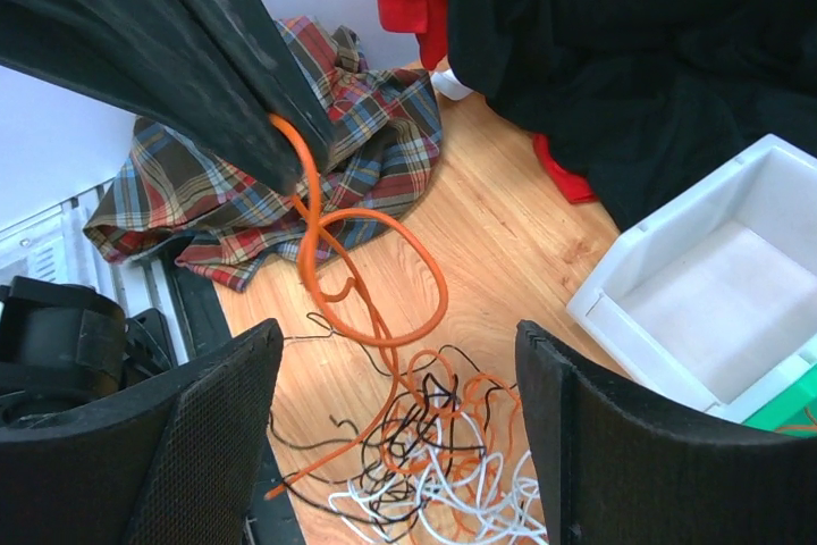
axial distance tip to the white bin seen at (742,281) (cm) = 14.7
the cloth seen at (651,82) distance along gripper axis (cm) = 33.3
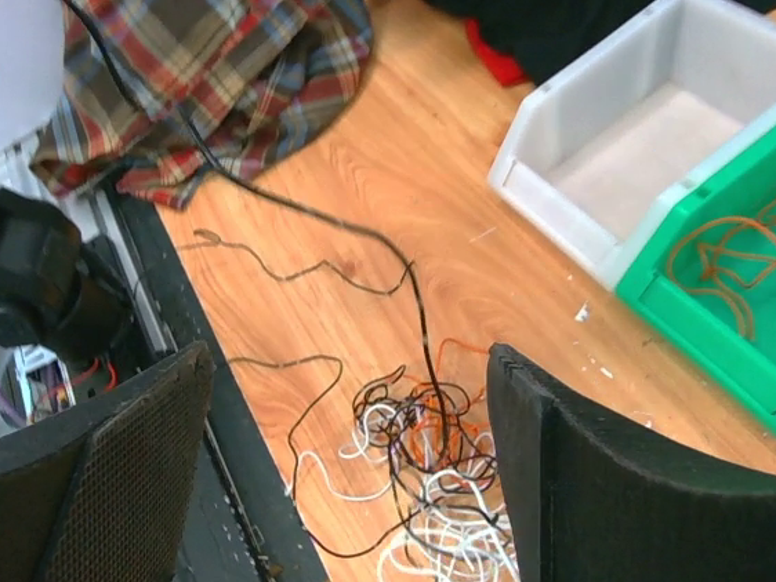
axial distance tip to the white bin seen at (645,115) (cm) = 30.3
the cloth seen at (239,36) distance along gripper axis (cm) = 38.8
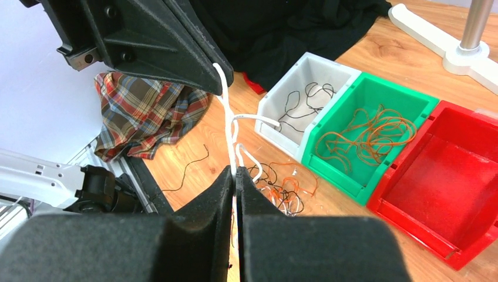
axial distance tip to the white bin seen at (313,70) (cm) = 35.0
